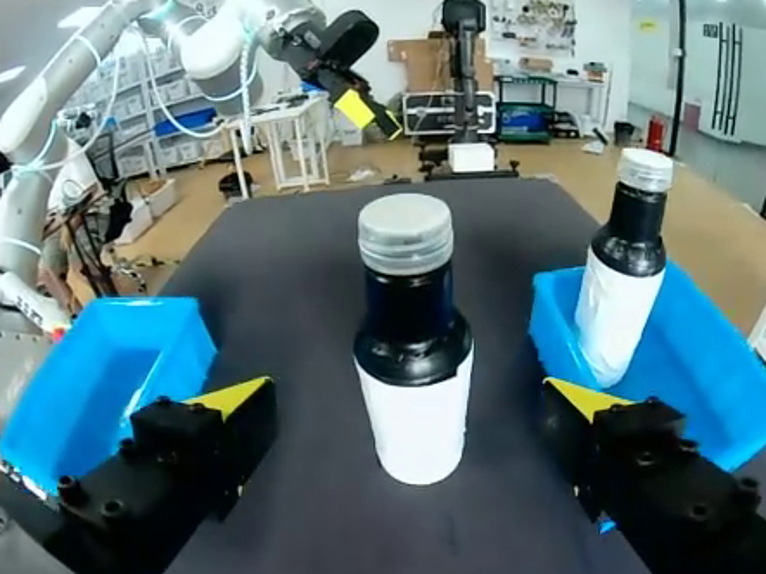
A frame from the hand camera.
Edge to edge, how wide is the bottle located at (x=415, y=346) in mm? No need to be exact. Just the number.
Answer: 58
